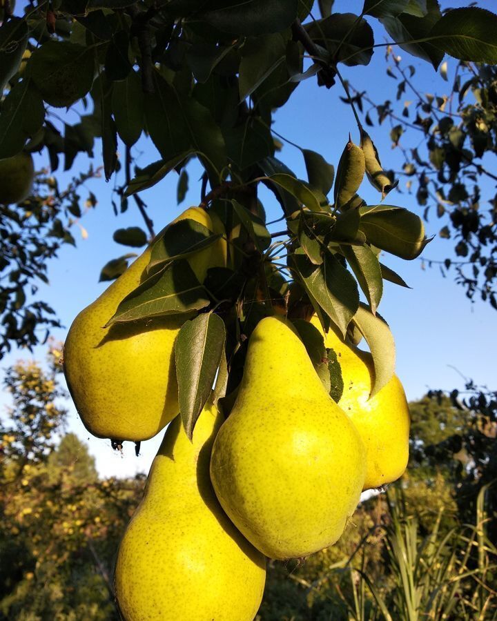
What depth does the camera see the leaf located at x=198, y=363 at? Reply in plain English.
42.2 cm or so.
Distance between the ripe yellow pear located at x=287, y=451 and the leaf located at x=198, y=363 please
Reply in plain English.
They're about 6.6 cm apart.
What distance separates the ripe yellow pear located at x=287, y=451 from the camera? Reply in plain English.
Approximately 39.3 cm.
How far is the spot at pixel x=139, y=356 from me, looking through this camera? Reply in plain English.
43.8 cm from the camera.
Depth to the spot at pixel x=369, y=322, please. Reply in plain English.
Depth: 46.8 cm.
